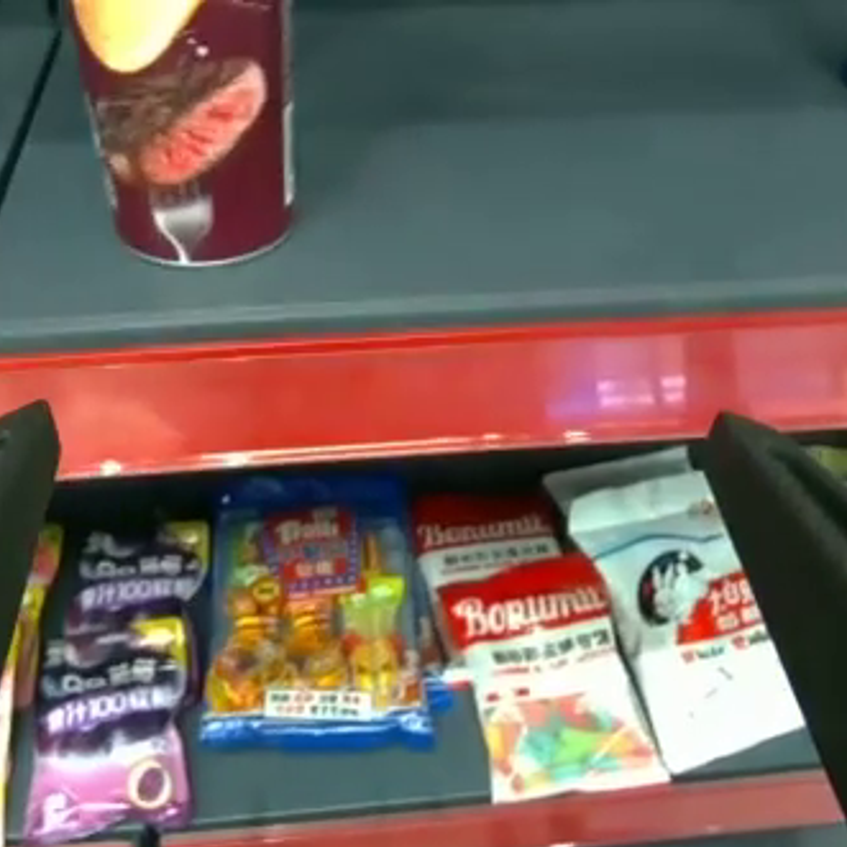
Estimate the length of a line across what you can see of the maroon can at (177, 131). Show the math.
Actual size ≈ 6.1 cm
Endpoints: (95, 133), (289, 130)
Size in pixels = √((289 − 95)² + (133 − 130)²) = 194 px
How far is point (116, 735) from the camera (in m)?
0.575
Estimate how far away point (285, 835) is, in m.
0.552
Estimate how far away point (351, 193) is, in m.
0.318
